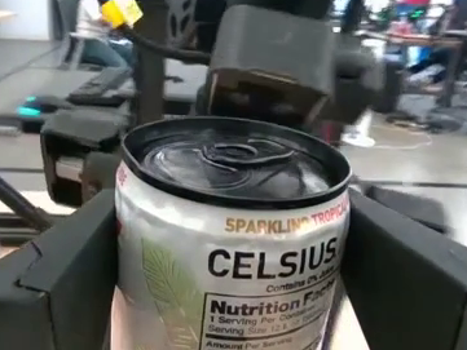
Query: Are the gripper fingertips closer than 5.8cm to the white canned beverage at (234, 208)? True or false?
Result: True
